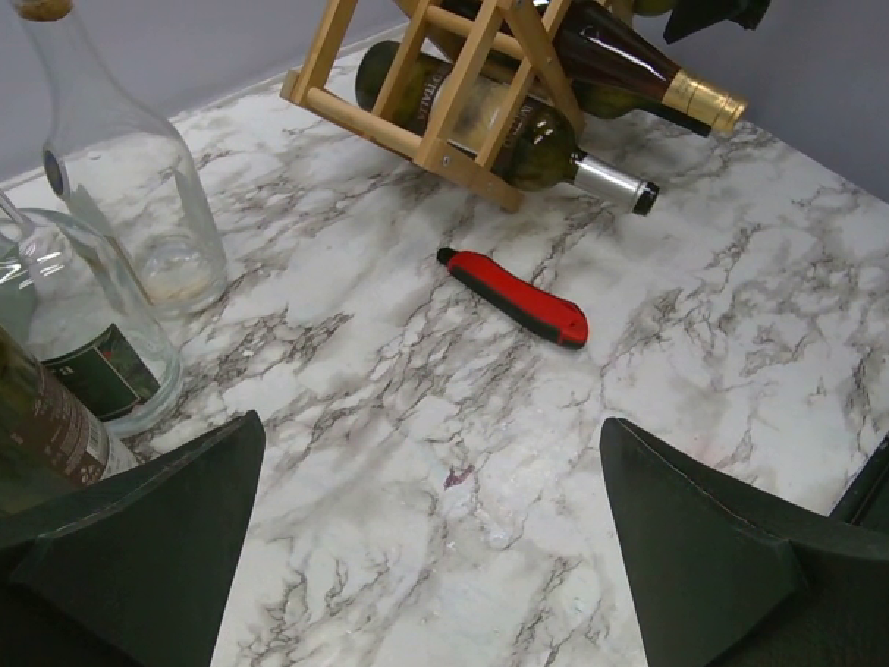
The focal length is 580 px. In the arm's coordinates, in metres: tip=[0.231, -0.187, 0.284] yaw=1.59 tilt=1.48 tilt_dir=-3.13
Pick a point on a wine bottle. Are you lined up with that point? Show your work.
Wine bottle: at (542, 157)
Spot straight below the gripper: (418, 627)
Offset right in the picture ~ 0.093 m
Offset up in the picture ~ 0.352 m
Picture right, in the arm's axes = (cos(yaw), sin(yaw)) = (cos(1.59), sin(1.59)) = (-0.019, 1.000)
Picture up, in the arm's axes = (-sin(yaw), cos(yaw)) = (-1.000, -0.019)
Move = offset right * picture right + offset up * picture up = 0.093 * (-0.019, 1.000) + 0.352 * (-1.000, -0.019) = (-0.354, 0.086) m
Target = tip + move = (0.231, -0.187) + (-0.354, 0.086) = (-0.123, -0.101) m
Distance to move = sqrt((-0.354)**2 + 0.086**2) = 0.364 m
Lined up (within 0.02 m)? 0.364 >= 0.02, so no
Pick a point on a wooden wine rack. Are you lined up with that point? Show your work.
Wooden wine rack: at (417, 147)
Spot straight below the gripper: (418, 627)
Offset right in the picture ~ -0.011 m
Offset up in the picture ~ 0.257 m
Picture right, in the arm's axes = (cos(yaw), sin(yaw)) = (cos(1.59), sin(1.59)) = (-0.019, 1.000)
Picture up, in the arm's axes = (-sin(yaw), cos(yaw)) = (-1.000, -0.019)
Move = offset right * picture right + offset up * picture up = -0.011 * (-0.019, 1.000) + 0.257 * (-1.000, -0.019) = (-0.257, -0.016) m
Target = tip + move = (0.231, -0.187) + (-0.257, -0.016) = (-0.026, -0.203) m
Distance to move = sqrt((-0.257)**2 + (-0.016)**2) = 0.257 m
Lined up (within 0.02 m)? 0.257 >= 0.02, so no
